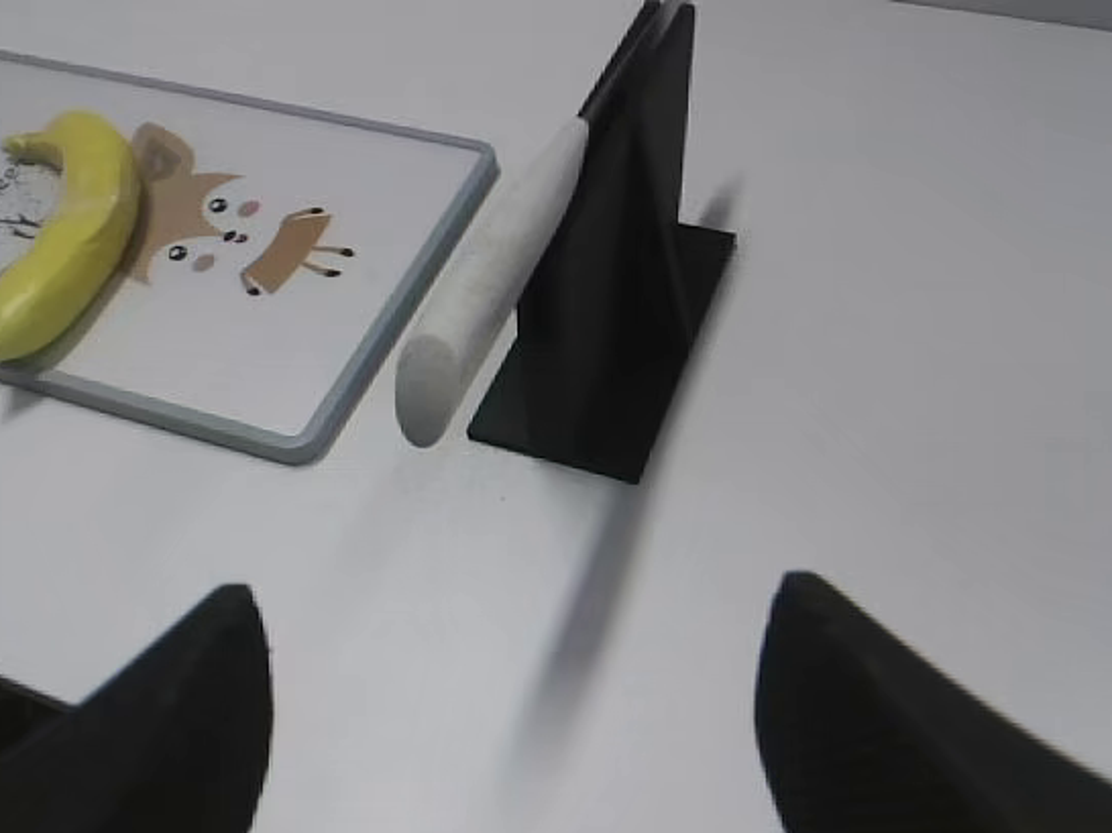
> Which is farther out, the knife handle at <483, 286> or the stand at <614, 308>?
The stand.
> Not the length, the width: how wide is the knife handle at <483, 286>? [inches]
Approximately 0.9 in.
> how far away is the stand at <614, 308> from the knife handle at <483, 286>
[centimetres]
Approximately 14.3 cm.
